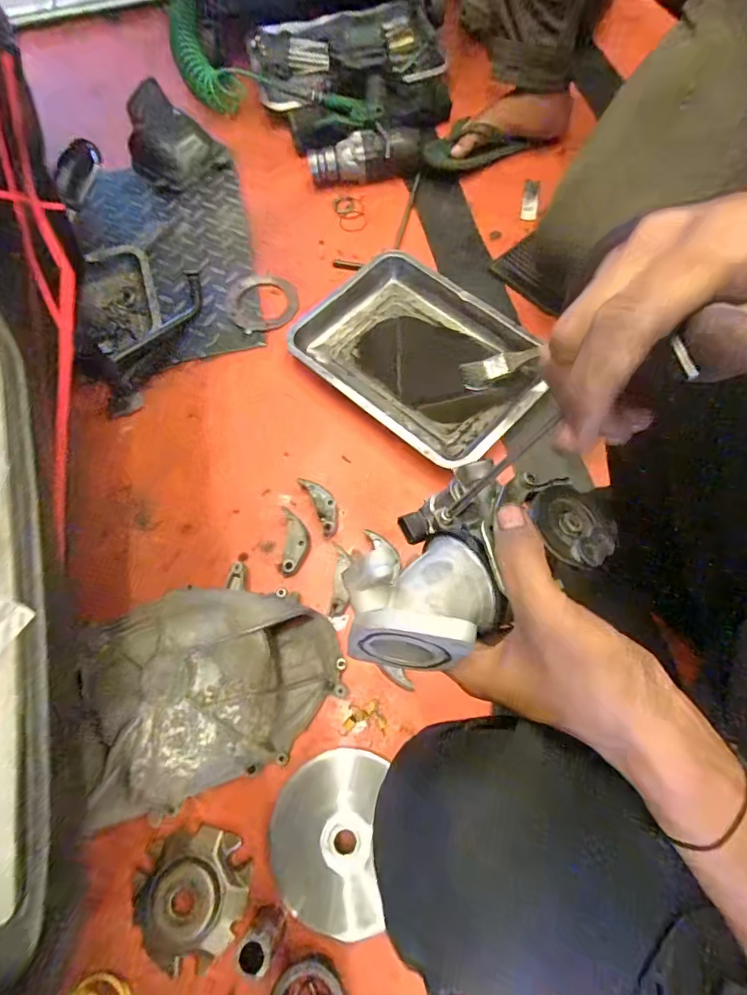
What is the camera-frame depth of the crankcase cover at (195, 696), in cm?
51.7
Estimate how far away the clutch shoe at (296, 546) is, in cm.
60.8
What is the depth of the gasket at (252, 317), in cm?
77.2
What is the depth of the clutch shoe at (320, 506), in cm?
63.0
